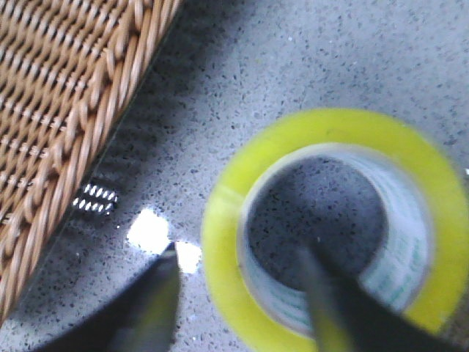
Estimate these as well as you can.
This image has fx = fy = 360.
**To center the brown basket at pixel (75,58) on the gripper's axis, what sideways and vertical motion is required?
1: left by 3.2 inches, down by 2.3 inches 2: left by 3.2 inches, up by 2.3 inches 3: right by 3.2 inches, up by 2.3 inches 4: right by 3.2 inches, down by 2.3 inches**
2

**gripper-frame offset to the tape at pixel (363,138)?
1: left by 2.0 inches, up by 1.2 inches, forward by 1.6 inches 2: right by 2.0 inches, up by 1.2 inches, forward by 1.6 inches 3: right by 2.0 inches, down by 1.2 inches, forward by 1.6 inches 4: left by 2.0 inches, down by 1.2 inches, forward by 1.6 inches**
2

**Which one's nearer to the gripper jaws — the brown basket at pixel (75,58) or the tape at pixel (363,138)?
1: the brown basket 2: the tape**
2

